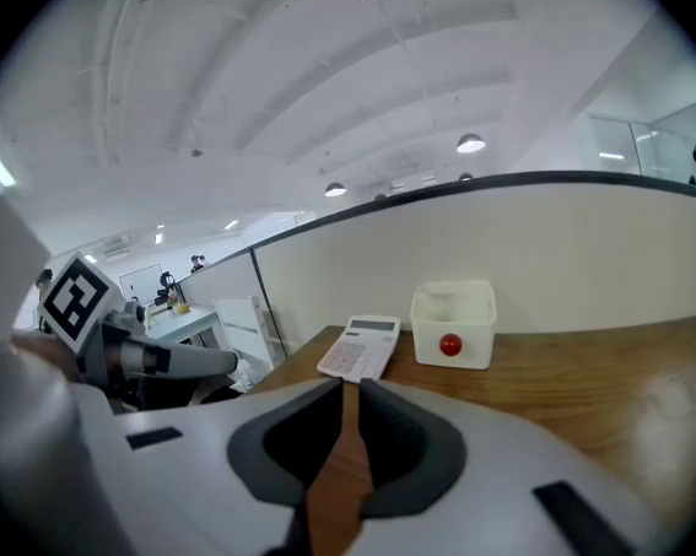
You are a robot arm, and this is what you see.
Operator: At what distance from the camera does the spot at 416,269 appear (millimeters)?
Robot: about 327 mm
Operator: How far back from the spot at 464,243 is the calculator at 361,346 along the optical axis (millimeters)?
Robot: about 47 mm
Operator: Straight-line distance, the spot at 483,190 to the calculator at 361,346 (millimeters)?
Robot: about 331 mm
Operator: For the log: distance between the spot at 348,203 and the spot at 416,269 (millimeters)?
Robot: about 5494 mm
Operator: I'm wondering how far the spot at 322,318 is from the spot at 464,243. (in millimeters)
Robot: about 384 mm
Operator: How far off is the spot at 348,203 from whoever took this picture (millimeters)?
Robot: about 5348 mm
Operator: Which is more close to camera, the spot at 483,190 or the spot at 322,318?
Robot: the spot at 483,190
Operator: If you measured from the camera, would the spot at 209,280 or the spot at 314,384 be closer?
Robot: the spot at 314,384
